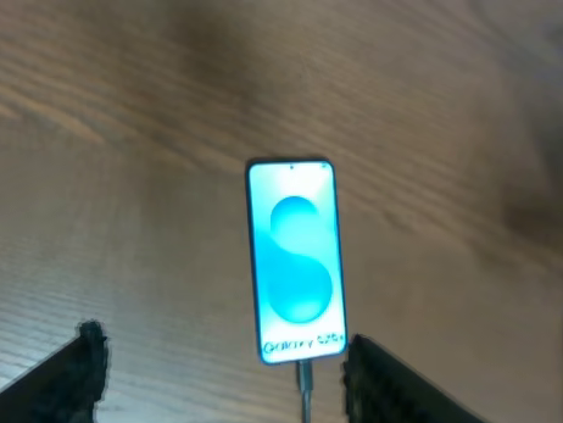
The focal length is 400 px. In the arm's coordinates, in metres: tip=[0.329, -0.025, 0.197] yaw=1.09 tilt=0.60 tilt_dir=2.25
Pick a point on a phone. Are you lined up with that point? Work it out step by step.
Phone: pixel (290, 184)
Spot straight below the gripper: (147, 289)
Error right in the image: about 0.110 m
Error up in the image: about 0.082 m
Image right, in the arm's axes = (cos(yaw), sin(yaw)) = (cos(1.09), sin(1.09)) = (0.462, 0.887)
Image up, in the arm's axes = (-sin(yaw), cos(yaw)) = (-0.887, 0.462)
Move = error right * image right + error up * image up = 0.110 * (0.462, 0.887) + 0.082 * (-0.887, 0.462) = (-0.022, 0.135) m
New position = tip + move = (0.329, -0.025) + (-0.022, 0.135) = (0.307, 0.110) m
Distance to move = sqrt((-0.022)^2 + 0.135^2) = 0.137 m
Lined up (within 0.02 m)? 0.137 >= 0.02, so no
